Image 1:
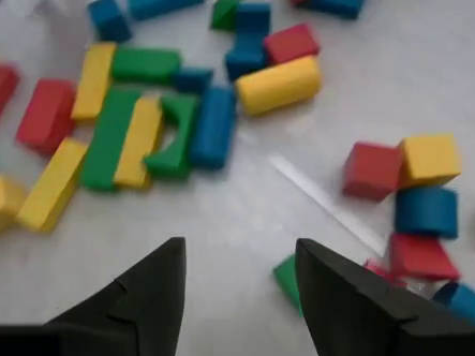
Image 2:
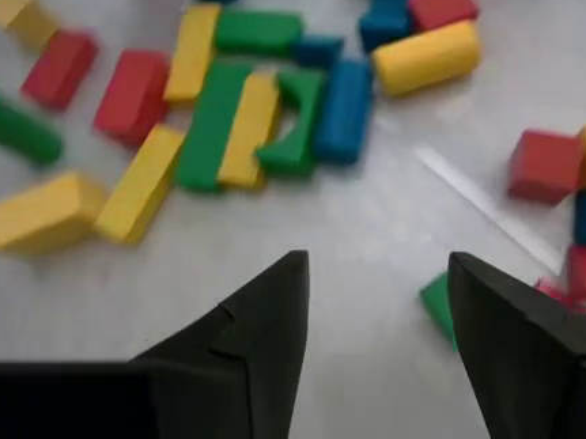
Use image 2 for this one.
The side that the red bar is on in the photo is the left.
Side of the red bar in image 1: left.
